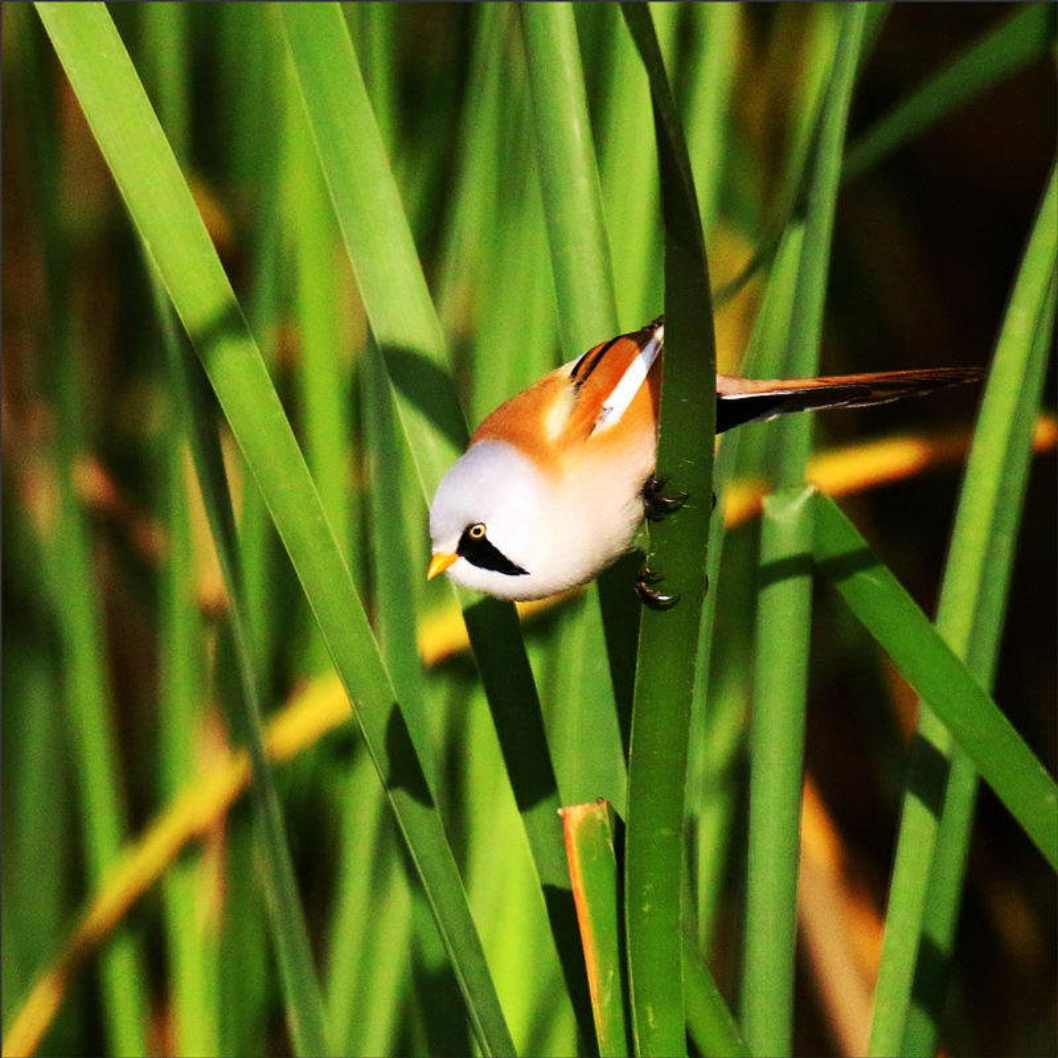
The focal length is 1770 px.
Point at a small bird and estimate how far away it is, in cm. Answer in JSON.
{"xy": [598, 464], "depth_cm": 39.8}
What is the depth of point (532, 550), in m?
0.39
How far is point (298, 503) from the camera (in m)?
0.36
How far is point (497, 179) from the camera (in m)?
0.52
